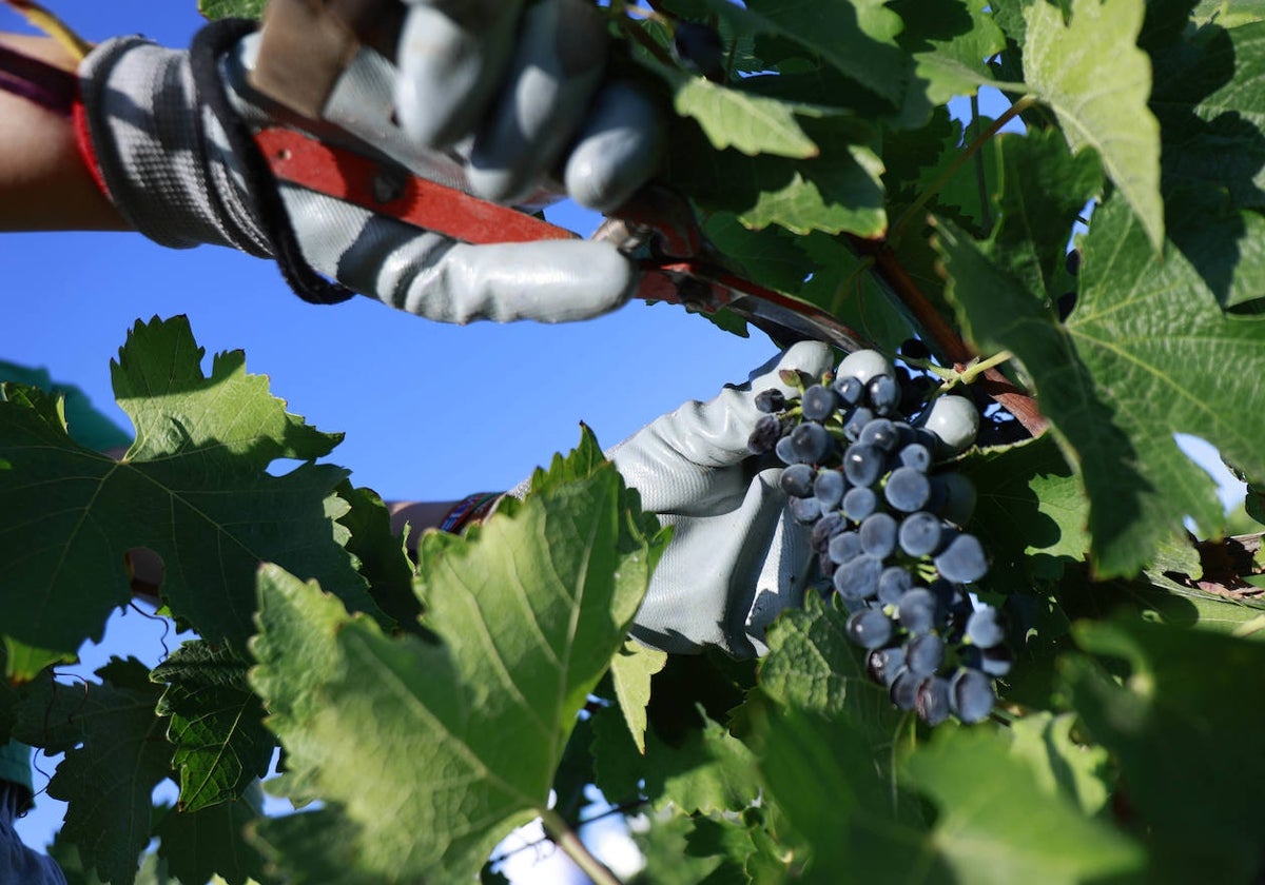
Which lies at the greater depth: the red shear handle seen at 399,191 or the gray work glove seen at 717,518?
the gray work glove

Does the green vine leaf seen at 784,181 appear deeper in the image than the young green leaf seen at 211,723? Return a boolean.
false

What's nearer the camera in this picture, pixel 678,614 or pixel 683,228?
pixel 683,228

What depth does the camera see pixel 234,760 at, in inches? Roughly is fine.
21 in

The red shear handle seen at 399,191 and the gray work glove seen at 717,518: distance, in inches? Roughly is fine.
7 in

Using depth, how far is the green vine leaf seen at 784,181 from the young green leaf seen at 211,723, in inches? Roughly is fine.
11 in

Determine the distance from pixel 683,228 to pixel 704,428. Measure in inches. Roughly is fine.
4 in

